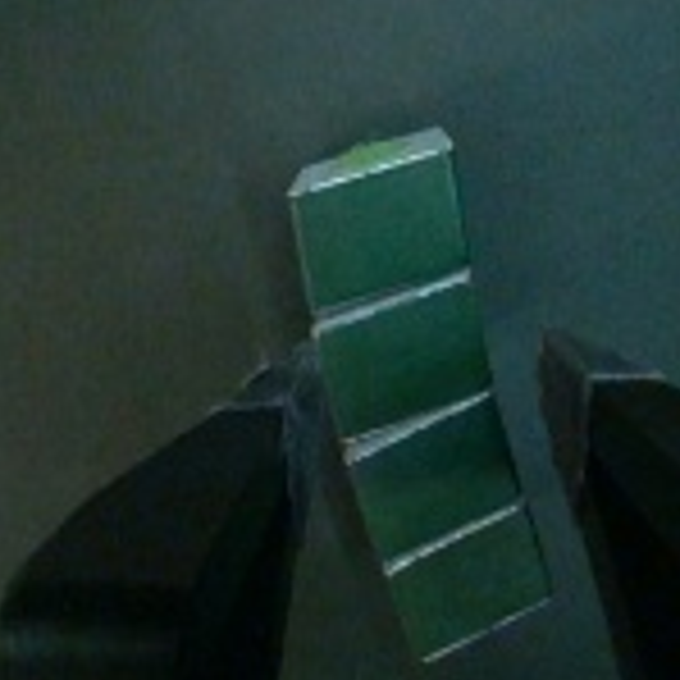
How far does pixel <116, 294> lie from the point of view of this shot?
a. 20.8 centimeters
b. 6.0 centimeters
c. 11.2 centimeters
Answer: a. 20.8 centimeters
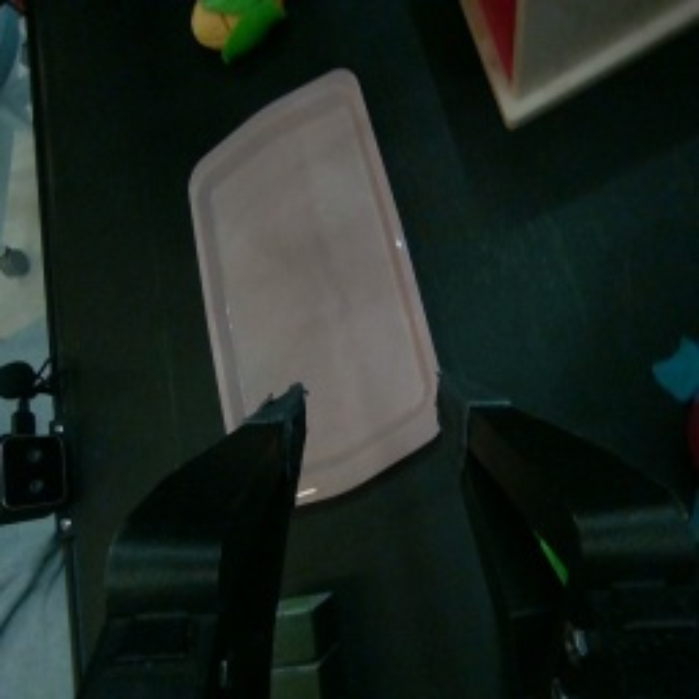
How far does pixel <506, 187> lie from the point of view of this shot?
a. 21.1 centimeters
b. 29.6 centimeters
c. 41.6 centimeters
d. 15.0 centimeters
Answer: b. 29.6 centimeters
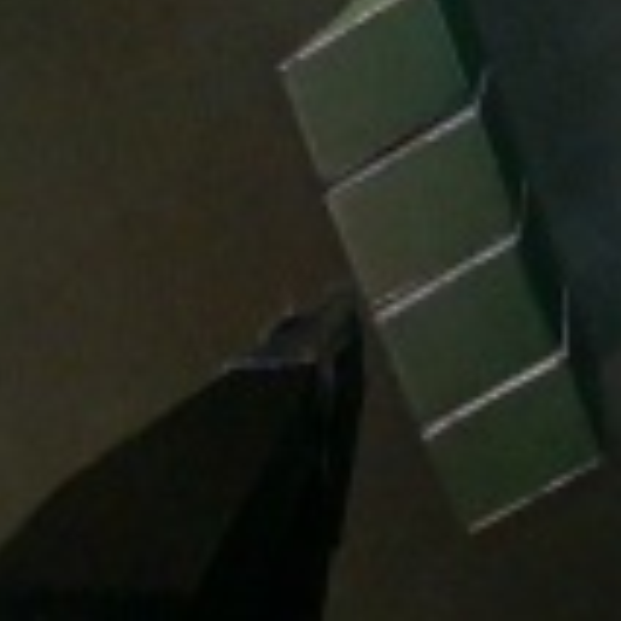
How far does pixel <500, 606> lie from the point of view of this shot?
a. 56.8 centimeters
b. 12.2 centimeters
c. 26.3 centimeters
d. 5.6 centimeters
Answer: c. 26.3 centimeters
